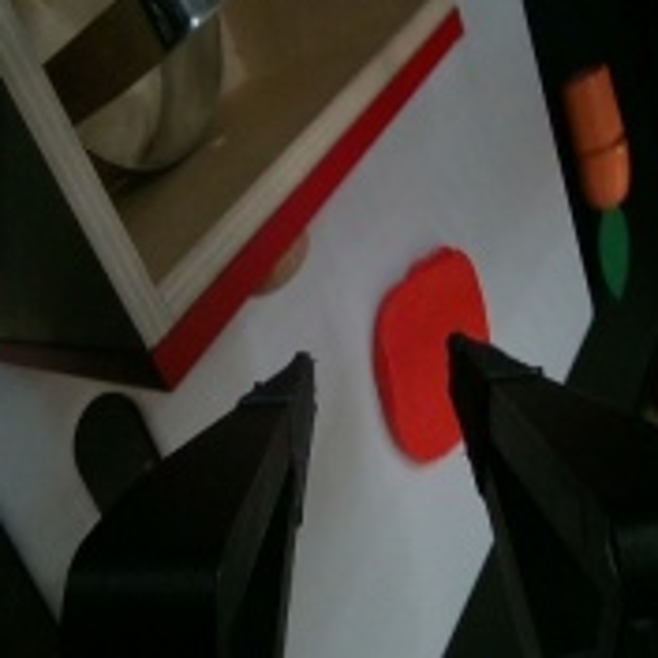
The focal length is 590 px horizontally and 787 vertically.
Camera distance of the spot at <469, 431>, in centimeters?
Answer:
I'd estimate 13.1 centimeters.
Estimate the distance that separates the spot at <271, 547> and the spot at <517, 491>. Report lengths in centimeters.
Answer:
It's about 5.0 centimeters.
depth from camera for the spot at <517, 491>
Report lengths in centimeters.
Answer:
11.8 centimeters from the camera.
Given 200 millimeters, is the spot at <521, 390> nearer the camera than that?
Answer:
yes
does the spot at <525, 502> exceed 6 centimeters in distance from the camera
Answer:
yes
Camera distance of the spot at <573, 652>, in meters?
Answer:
Roughly 0.101 meters.
